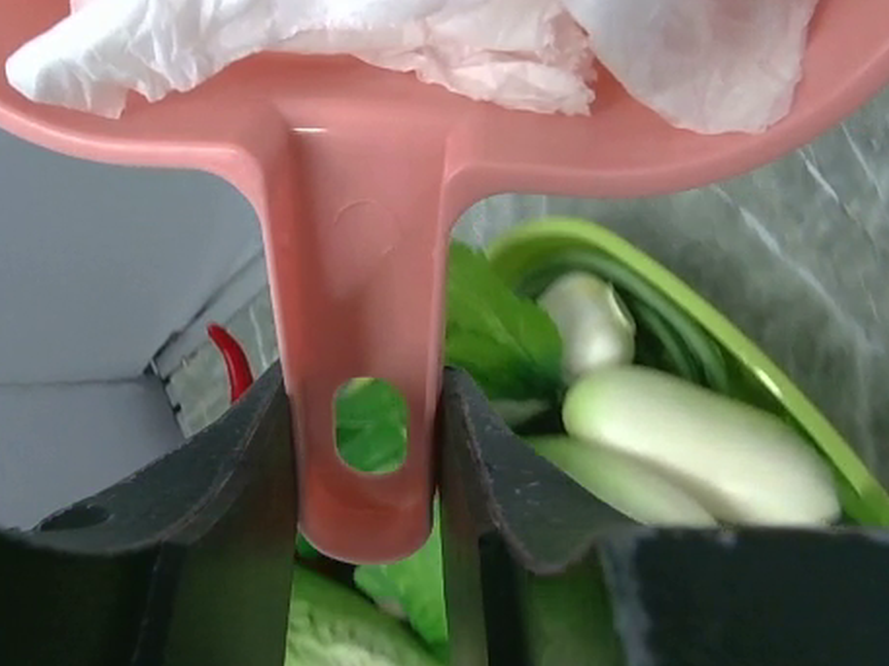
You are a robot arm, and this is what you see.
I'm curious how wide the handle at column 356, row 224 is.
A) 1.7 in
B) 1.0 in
B
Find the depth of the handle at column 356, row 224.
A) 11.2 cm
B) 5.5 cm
A
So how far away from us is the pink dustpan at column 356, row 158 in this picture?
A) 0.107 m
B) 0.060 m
A
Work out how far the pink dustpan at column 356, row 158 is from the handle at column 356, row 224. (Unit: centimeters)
1.0 cm
